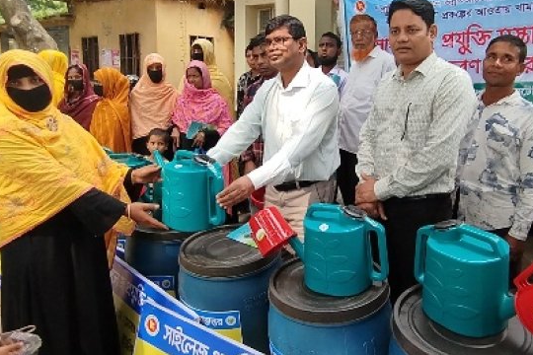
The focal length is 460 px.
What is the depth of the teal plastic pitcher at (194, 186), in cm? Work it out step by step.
Endpoints: (189, 150), (189, 232)
Real size ≈ 33.1 cm
Size in the image = 232 - 150 = 82 px
Depth = focal length · real size / size in the image = 460 · 33.1 / 82 = 185.7 cm
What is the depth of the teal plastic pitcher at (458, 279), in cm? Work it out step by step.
Endpoints: (465, 222), (466, 337)
Real size ≈ 28.2 cm
Size in the image = √((466 - 465)² + (337 - 222)²) = 115 px
Depth = focal length · real size / size in the image = 460 · 28.2 / 115 = 112.8 cm
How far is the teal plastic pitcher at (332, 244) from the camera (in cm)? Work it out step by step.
Endpoints: (289, 243), (386, 243)
Real size ≈ 29.1 cm
Size in the image = 386 - 289 = 97 px
Depth = focal length · real size / size in the image = 460 · 29.1 / 97 = 138.0 cm
